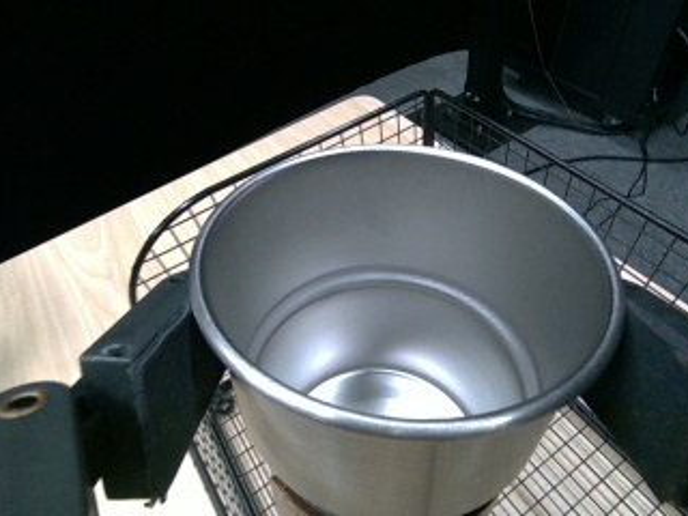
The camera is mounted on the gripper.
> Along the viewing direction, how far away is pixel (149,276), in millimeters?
416 millimeters
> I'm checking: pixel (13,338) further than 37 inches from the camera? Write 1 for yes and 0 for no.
0
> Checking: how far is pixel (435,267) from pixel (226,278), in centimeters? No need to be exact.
6 centimeters
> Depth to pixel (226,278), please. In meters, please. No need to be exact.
0.09 meters
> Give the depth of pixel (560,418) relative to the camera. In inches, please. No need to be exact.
12 inches
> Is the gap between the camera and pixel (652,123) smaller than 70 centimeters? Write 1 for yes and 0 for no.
0
